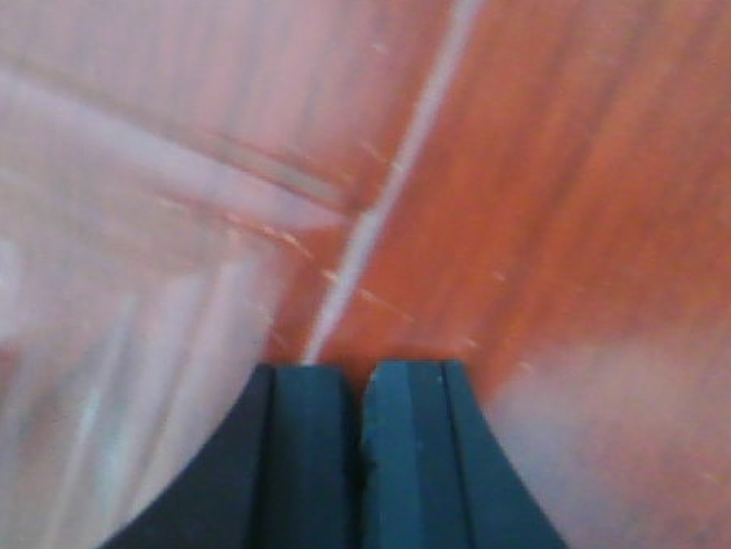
closest to cam between the spot at (198,548) and the spot at (465,317)?
Options: the spot at (198,548) | the spot at (465,317)
the spot at (198,548)
From the spot at (157,79), how far is the spot at (156,193) (mm)?
18 mm.
Please determine how far apart the spot at (249,92) and the spot at (465,317) are.
Options: 102 mm | 466 mm | 48 mm | 218 mm
48 mm
What's the 3D distance the spot at (684,517) to the spot at (198,548)?
Options: 25 mm | 89 mm | 47 mm | 13 mm
89 mm
Give me the depth of the spot at (674,232).
Options: 121 mm | 429 mm | 228 mm | 64 mm
121 mm
